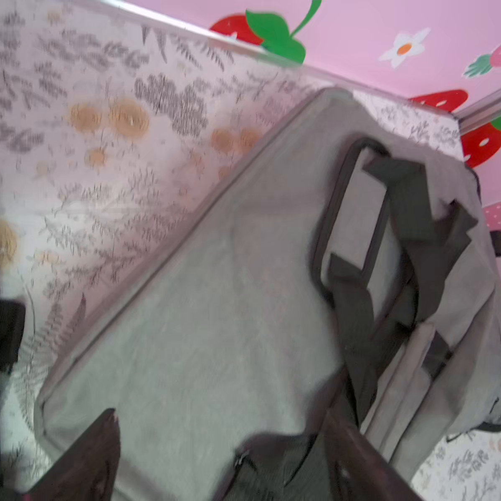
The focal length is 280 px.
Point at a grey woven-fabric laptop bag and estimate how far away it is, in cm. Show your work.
Pixel: (319, 298)
Edges: (176, 230), (417, 467)
Size in pixels = sqrt((417 - 176)^2 + (467 - 230)^2) = 338 px
Physical size ≈ 31.1 cm
Distance from the camera = focal length * physical size / size in pixels = 280 * 31.1 / 338 = 25.8 cm
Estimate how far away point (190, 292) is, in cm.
22.4
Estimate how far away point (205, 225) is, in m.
0.233
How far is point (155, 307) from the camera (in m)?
0.211
